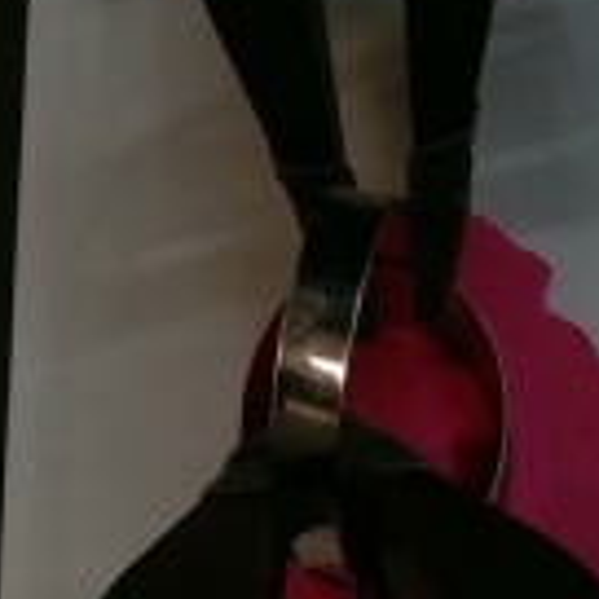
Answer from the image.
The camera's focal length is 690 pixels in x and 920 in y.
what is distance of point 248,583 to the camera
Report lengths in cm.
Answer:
8.8 centimeters
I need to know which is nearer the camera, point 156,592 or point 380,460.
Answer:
point 156,592
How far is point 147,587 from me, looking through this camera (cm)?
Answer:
8.5 centimeters
